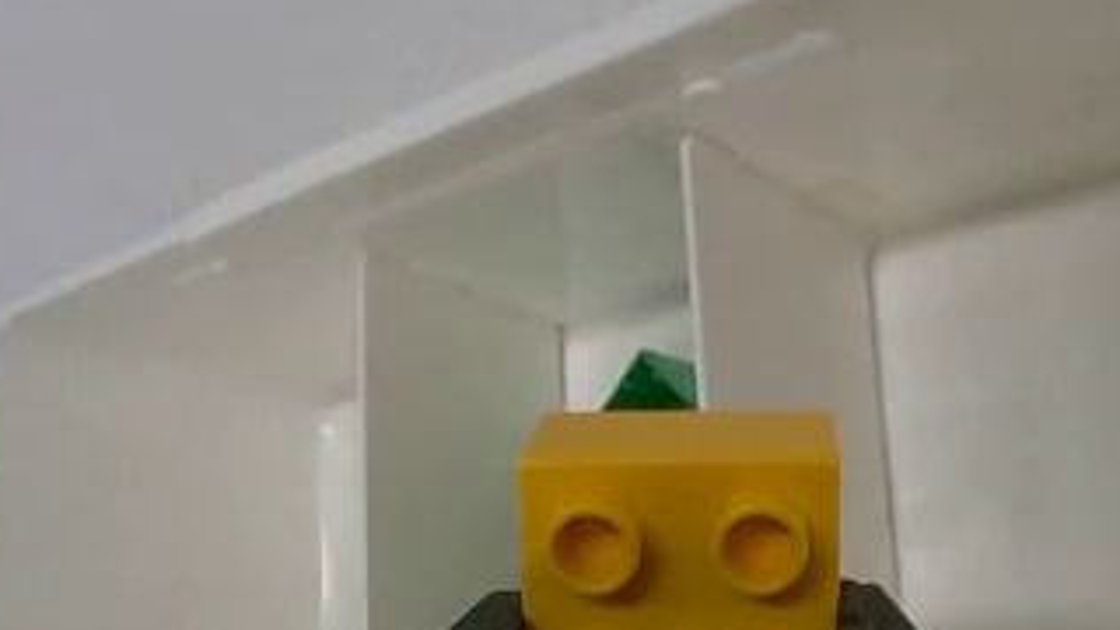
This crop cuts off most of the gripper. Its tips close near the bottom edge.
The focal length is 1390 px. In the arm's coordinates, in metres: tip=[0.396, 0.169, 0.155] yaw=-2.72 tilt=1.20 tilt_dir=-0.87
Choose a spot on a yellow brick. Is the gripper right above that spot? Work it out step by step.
Yellow brick: pixel (680, 533)
Where the gripper would land: (690, 619)
Gap right in the picture ~ 0.010 m
Gap up in the picture ~ 0.006 m
Picture right, in the arm's axes = (cos(yaw), sin(yaw)) = (cos(-2.72), sin(-2.72)) = (-0.912, -0.409)
Picture up, in the arm's axes = (-sin(yaw), cos(yaw)) = (0.409, -0.912)
Move = gap right * picture right + gap up * picture up = 0.010 * (-0.912, -0.409) + 0.006 * (0.409, -0.912) = (-0.007, -0.010) m
Goal = tip + move = (0.396, 0.169) + (-0.007, -0.010) = (0.389, 0.159) m
Distance to move = sqrt((-0.007)**2 + (-0.010)**2) = 0.012 m
Lined up (within 0.02 m)? 0.012 < 0.02, so yes
